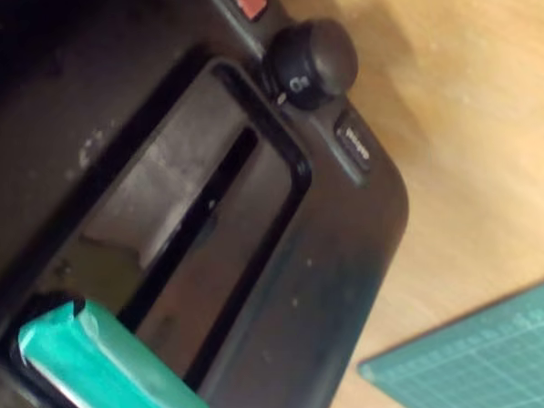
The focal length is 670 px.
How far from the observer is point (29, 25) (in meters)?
0.219

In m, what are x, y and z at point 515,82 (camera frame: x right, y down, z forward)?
(0.110, -0.055, 0.319)

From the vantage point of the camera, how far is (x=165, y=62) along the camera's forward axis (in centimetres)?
25.0

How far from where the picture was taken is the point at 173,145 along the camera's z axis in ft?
0.799

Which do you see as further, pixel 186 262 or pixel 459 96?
pixel 459 96

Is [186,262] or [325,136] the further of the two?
[325,136]

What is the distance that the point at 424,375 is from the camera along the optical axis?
529mm

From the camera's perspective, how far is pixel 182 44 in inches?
10.12

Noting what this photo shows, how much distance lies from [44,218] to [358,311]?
15.5cm

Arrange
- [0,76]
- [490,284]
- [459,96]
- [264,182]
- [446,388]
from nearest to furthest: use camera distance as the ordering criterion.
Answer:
[0,76], [264,182], [459,96], [490,284], [446,388]

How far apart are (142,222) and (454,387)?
1.214 feet

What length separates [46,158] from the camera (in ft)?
0.688

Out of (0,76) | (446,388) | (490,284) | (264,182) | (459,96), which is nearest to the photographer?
(0,76)

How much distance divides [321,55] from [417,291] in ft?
0.765

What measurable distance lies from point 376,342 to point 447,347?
0.198 ft

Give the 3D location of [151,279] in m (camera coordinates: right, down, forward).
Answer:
(-0.040, 0.025, 0.224)

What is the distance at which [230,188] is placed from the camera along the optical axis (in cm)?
25.9

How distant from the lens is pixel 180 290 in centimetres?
23.1

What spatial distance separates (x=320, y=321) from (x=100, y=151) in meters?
0.116

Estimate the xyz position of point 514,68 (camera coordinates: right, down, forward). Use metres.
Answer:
(0.108, -0.061, 0.315)

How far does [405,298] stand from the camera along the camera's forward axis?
47.4 centimetres

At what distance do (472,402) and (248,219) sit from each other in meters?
0.340

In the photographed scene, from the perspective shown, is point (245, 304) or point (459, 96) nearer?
point (245, 304)
